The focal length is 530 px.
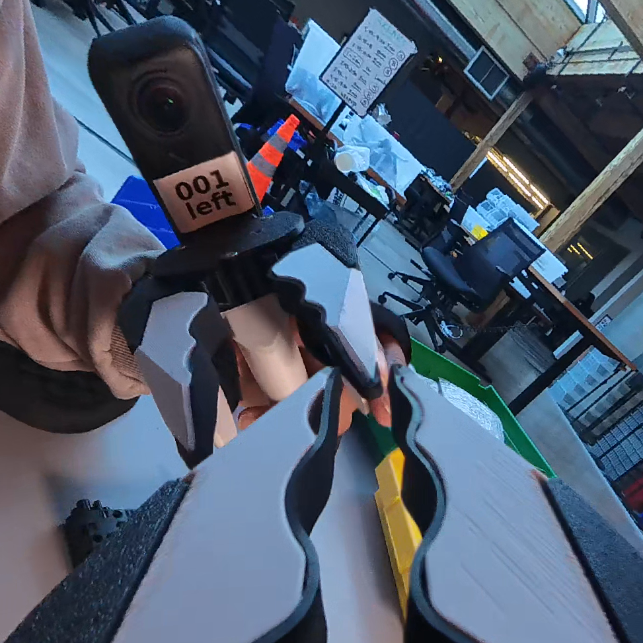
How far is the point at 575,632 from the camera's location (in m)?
0.059

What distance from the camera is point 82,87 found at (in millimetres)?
3444

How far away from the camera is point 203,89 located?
0.244 meters

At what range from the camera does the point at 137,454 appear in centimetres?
41.2

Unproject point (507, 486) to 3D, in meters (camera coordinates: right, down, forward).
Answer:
(0.033, 0.029, 0.087)

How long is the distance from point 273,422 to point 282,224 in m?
0.163

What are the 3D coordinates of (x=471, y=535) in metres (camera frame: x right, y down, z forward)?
(0.024, 0.034, 0.077)

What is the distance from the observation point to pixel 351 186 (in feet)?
8.967

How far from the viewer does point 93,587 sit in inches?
2.85

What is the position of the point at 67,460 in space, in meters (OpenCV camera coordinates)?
(-0.169, 0.099, 0.369)

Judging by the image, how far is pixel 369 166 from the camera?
116.48 inches

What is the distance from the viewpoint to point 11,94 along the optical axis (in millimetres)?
342

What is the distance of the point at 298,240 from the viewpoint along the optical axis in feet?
0.818
